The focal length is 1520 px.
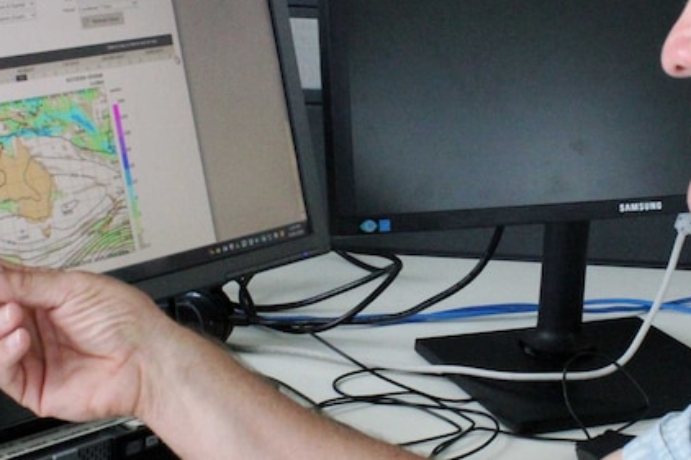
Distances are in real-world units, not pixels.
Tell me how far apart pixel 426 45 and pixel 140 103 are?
1.00ft

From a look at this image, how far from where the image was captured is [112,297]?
44.1 inches

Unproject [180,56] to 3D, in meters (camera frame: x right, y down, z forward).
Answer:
(-0.14, -0.15, 1.27)

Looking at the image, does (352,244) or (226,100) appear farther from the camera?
(352,244)

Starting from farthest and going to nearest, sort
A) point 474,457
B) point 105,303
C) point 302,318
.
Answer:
point 302,318
point 474,457
point 105,303

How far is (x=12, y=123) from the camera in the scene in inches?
45.8

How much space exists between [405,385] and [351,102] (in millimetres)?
288

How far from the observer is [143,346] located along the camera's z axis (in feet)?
3.64

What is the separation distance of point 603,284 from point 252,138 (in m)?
0.63

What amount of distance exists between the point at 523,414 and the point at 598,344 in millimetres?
205

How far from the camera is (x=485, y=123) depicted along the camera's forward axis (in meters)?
1.44

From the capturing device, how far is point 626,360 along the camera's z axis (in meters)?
1.54

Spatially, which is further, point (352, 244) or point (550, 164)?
point (352, 244)

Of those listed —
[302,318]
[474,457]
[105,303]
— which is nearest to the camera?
[105,303]

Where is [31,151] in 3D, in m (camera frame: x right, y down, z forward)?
(-0.24, -0.06, 1.18)

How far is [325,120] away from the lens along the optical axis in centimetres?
141

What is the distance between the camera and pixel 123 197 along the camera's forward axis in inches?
48.6

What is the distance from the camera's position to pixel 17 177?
1.17 meters

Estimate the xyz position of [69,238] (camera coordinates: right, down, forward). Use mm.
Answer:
(-216, 6, 1199)

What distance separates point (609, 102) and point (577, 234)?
145 millimetres

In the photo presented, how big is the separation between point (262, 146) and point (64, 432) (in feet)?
1.06

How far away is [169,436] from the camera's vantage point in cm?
111
